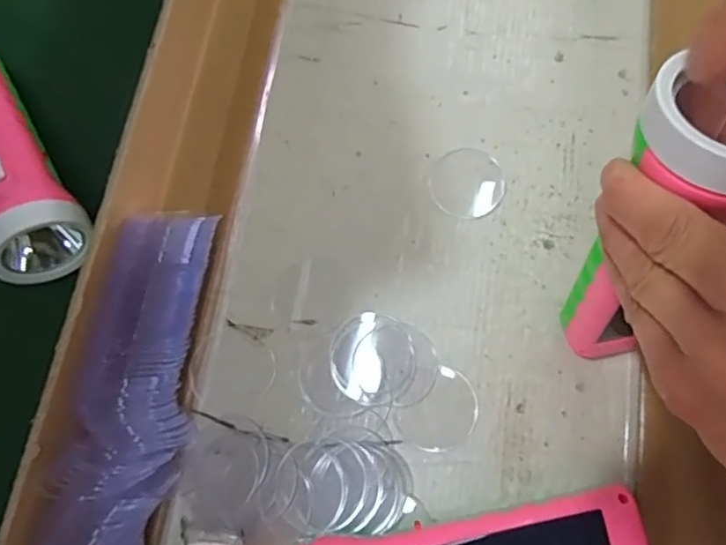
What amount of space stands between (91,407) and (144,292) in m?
0.056

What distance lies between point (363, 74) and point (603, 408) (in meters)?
0.240

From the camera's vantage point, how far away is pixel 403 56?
370mm

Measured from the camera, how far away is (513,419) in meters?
0.309

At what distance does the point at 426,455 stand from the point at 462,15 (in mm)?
268

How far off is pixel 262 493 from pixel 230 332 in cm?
8.6

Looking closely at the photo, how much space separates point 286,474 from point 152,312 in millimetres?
102

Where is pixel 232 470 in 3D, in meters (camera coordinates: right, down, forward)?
(-0.065, 0.099, 0.311)

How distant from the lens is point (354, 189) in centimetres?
35.1

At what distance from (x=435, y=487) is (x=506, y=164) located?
7.19 inches

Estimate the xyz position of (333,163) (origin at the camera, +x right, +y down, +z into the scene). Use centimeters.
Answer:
(-1.7, -6.5, 35.6)

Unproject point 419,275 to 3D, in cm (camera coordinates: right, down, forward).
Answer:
(3.2, 0.2, 33.2)

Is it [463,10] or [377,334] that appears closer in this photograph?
[377,334]

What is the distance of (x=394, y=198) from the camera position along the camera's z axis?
347 millimetres

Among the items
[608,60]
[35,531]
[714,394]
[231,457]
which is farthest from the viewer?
[608,60]

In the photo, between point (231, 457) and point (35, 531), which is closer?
point (35, 531)

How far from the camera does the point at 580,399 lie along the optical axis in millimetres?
308

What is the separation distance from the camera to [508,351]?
1.043ft

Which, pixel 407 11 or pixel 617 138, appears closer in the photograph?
pixel 617 138

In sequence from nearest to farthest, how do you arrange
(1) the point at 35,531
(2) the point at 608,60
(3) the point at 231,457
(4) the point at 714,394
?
1. (4) the point at 714,394
2. (1) the point at 35,531
3. (3) the point at 231,457
4. (2) the point at 608,60

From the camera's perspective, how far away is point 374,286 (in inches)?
13.11

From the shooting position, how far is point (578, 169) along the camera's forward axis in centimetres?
33.9

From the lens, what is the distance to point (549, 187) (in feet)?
1.110
